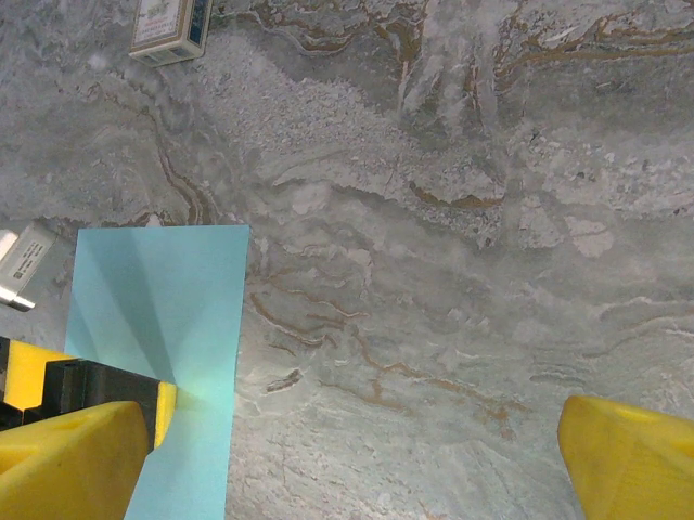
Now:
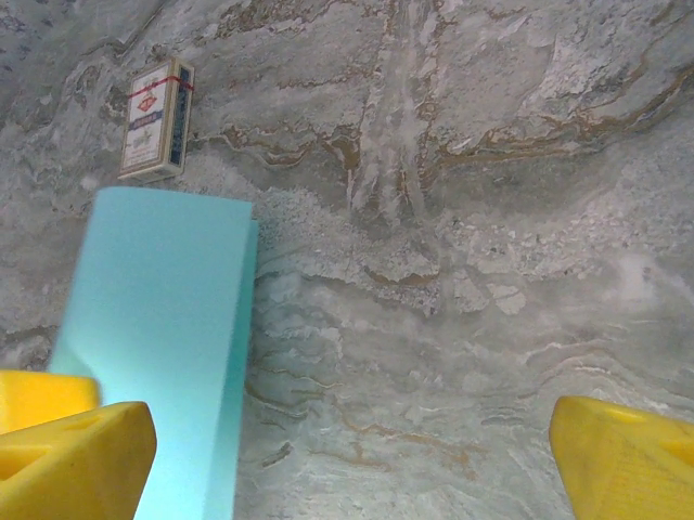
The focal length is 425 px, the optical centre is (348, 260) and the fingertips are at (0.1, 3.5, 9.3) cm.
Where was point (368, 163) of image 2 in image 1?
[430, 54]
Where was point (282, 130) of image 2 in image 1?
[326, 7]
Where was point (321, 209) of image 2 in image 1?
[364, 108]
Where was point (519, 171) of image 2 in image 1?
[636, 75]
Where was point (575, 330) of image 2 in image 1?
[675, 285]
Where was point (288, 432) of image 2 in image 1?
[299, 359]
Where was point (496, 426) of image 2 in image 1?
[548, 384]
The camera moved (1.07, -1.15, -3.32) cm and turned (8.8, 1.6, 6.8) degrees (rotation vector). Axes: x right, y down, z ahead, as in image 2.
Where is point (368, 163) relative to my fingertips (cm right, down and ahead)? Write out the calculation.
In image 1: (430, 54)
Lens distortion: small
Without the rotation = (430, 54) rotated by (-8.8, -1.6, -6.8) degrees = (394, 123)
Parallax in y = 123 - 163 = -40 px
Pixels from centre = 123 - 260 = -137 px
Depth = (focal length * move down - pixels from centre * move ahead) / parallax = (425 * (-1.15) - (-137) * (-3.32)) / (-40) = (-488.75 - 454.84) / (-40) = -943.59 / (-40) = 23.6 cm
Right of the camera = (x - centre x) * depth / focal length = (368 - 348) * 23.6 / 425 = 1.1 cm
Down from the camera = (y - centre y) * depth / focal length = (163 - 260) * 23.6 / 425 = -5.4 cm
Offset = (right, down, depth) - fingertips = (1.1, -5.4, 23.6) - (0.1, 3.5, 9.3) = (1.0, -8.9, 14.3) cm
Between the fingers? no
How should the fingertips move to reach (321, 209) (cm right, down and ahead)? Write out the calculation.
In image 1: (364, 108)
Lens distortion: small
Without the rotation = (364, 108) rotated by (-8.8, -1.6, -6.8) degrees = (338, 178)
Parallax in y = 178 - 209 = -31 px
Pixels from centre = 178 - 260 = -82 px
Depth = (focal length * move down - pixels from centre * move ahead) / parallax = (425 * (-1.15) - (-82) * (-3.32)) / (-31) = (-488.75 - 272.24) / (-31) = -760.99 / (-31) = 24.5 cm
Right of the camera = (x - centre x) * depth / focal length = (321 - 348) * 24.5 / 425 = -1.6 cm
Down from the camera = (y - centre y) * depth / focal length = (209 - 260) * 24.5 / 425 = -2.9 cm
Offset = (right, down, depth) - fingertips = (-1.6, -2.9, 24.5) - (0.1, 3.5, 9.3) = (-1.7, -6.4, 15.2) cm
Between the fingers? no
